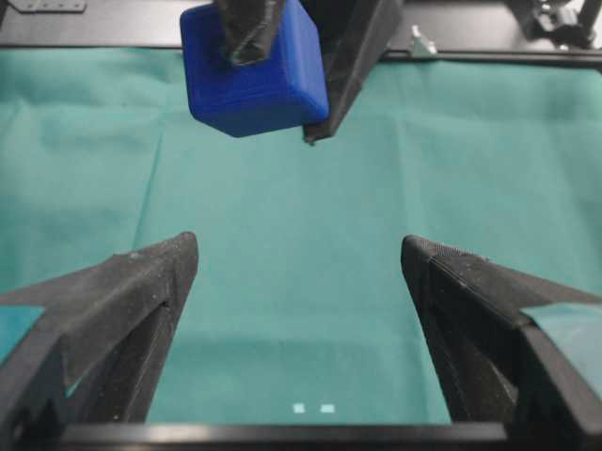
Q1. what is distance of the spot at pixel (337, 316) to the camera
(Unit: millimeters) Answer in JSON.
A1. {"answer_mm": 469}

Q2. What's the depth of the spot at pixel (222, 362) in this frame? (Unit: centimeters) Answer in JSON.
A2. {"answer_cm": 44.4}

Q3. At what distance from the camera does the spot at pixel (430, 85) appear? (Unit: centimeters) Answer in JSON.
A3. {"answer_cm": 64.0}

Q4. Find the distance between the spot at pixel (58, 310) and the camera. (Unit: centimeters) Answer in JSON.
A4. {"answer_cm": 9.9}

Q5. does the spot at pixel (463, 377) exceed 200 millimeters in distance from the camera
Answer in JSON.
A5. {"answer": false}

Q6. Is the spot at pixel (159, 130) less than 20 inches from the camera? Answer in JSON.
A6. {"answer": false}

